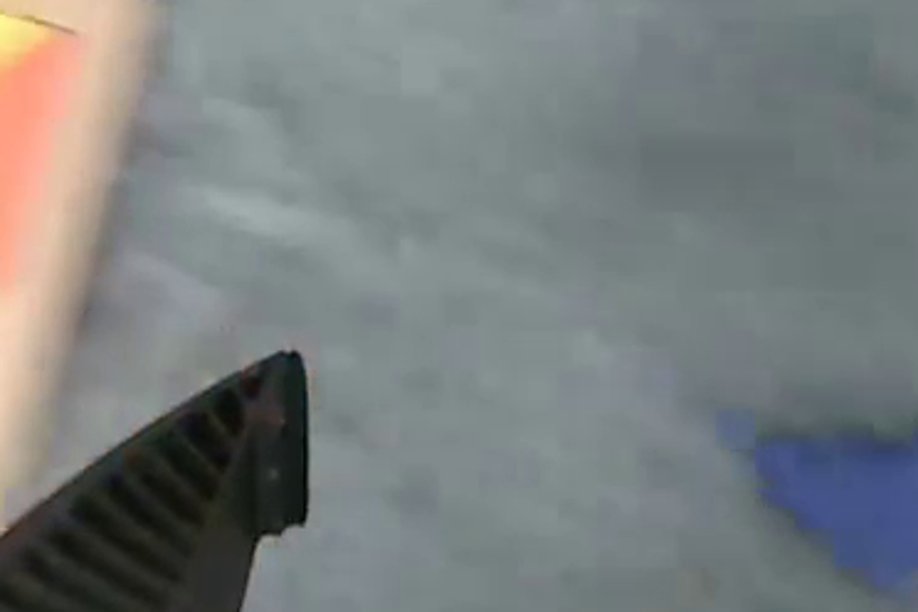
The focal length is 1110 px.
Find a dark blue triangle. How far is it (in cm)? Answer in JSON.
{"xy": [860, 489], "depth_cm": 23.1}
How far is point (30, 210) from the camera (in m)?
0.210
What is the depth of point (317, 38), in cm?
22.1
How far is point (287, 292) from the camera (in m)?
0.224
